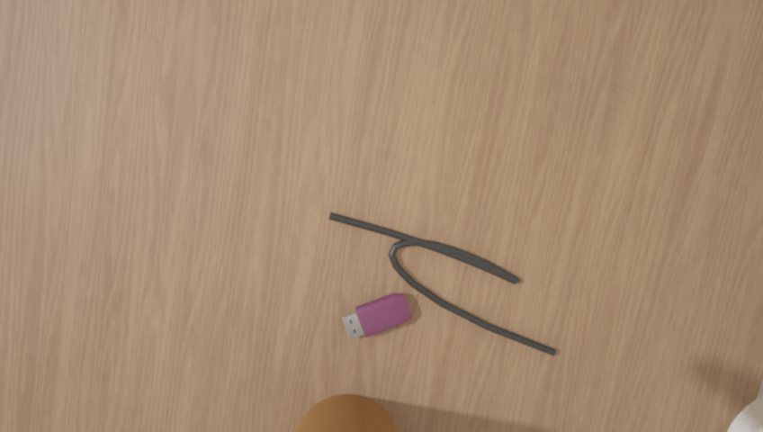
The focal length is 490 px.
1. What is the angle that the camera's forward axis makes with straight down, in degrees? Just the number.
9
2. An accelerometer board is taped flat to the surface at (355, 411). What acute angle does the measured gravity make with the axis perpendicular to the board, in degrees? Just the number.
82
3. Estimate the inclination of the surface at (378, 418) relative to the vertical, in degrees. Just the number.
8
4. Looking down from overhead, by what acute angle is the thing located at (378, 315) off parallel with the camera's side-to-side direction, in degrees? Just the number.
20
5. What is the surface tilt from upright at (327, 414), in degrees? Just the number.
8
